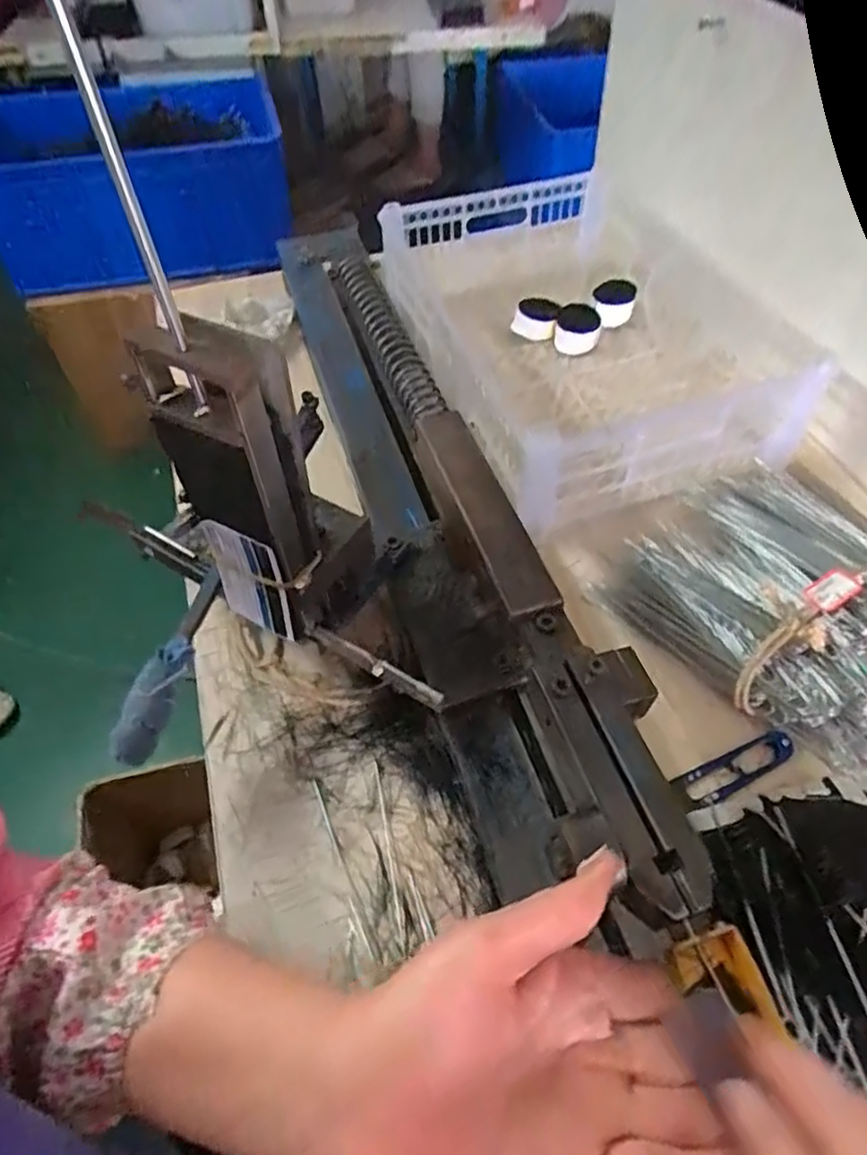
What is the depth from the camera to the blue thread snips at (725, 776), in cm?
43.5
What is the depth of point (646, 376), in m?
0.594
